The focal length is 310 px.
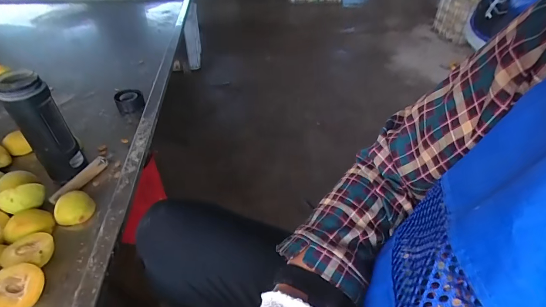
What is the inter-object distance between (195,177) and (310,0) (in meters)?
1.827

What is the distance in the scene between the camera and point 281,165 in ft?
4.114

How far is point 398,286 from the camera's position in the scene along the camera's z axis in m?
0.251

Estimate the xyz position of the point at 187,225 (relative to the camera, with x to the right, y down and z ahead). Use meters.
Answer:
(-0.114, 0.096, 0.419)

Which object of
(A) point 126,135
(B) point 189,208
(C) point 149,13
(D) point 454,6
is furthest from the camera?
(D) point 454,6

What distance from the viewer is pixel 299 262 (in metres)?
0.299

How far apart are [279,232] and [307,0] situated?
7.822 feet

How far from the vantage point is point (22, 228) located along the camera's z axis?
1.522 feet

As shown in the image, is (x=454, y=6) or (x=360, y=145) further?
(x=454, y=6)

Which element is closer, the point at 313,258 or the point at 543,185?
the point at 543,185

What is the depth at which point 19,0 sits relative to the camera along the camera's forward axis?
1.371 m

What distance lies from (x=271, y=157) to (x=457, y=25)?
4.570 ft

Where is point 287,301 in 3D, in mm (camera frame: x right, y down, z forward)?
(12, 124, 263)

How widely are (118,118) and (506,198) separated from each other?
74.3 centimetres

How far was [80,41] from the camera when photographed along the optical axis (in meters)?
1.049

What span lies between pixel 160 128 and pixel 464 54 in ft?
5.429

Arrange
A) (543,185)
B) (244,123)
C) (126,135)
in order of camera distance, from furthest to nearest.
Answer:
(244,123), (126,135), (543,185)

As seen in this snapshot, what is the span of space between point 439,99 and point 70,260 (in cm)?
52.0

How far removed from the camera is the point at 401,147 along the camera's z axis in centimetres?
32.4

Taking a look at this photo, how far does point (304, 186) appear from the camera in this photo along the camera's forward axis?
1.209 metres

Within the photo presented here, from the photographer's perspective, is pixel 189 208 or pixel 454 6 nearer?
pixel 189 208

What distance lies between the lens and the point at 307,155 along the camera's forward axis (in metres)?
1.263

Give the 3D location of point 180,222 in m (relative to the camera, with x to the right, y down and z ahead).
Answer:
(-0.125, 0.092, 0.420)
